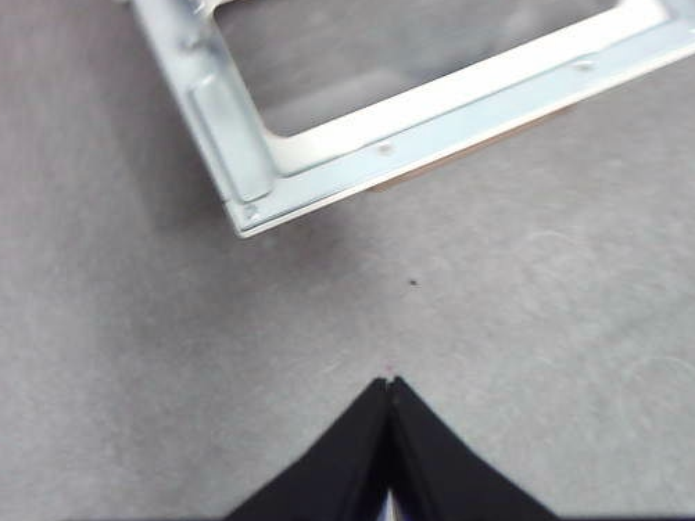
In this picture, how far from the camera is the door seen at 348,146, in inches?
I'd say 12.7 in.

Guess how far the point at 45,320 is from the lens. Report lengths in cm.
I'd estimate 33.9 cm.

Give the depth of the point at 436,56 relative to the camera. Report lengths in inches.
Somewhere near 15.3 in.

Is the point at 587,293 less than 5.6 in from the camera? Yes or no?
No

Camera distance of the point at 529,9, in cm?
About 39.9 cm from the camera.

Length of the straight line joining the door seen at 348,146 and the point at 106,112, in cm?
About 14.9 cm, straight-line.

